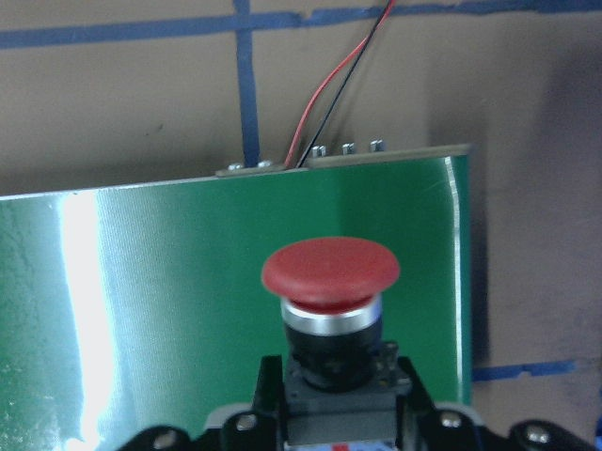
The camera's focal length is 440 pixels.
<question>camera to the spot at pixel x=381, y=437 distance pls
(Unit: centimetres) Round it. Just the number.</question>
<answer>11</answer>
<question>camera to the spot at pixel x=135, y=238 distance pls
(Unit: centimetres) Round it. Just the number.</question>
<answer>23</answer>
<question>camera to the spot at pixel x=167, y=124 distance pls
(Unit: centimetres) Round it. Just the number.</question>
<answer>30</answer>
<question>camera to the spot at pixel x=154, y=288 distance pls
(Unit: centimetres) Round it. Just the number.</question>
<answer>23</answer>
<question>camera to the spot at pixel x=350, y=112 distance pls
(Unit: centimetres) Round it. Just the number.</question>
<answer>30</answer>
<question>camera to the spot at pixel x=392, y=355 distance pls
(Unit: centimetres) Round it. Just the number.</question>
<answer>15</answer>
<question>please estimate depth for the spot at pixel x=520, y=359
(Unit: centimetres) Round it. Just the number.</question>
<answer>33</answer>
<question>What distance is there between the spot at pixel x=392, y=355 and the spot at pixel x=350, y=112, in centimetres? Round it. Just the number.</question>
<answer>20</answer>
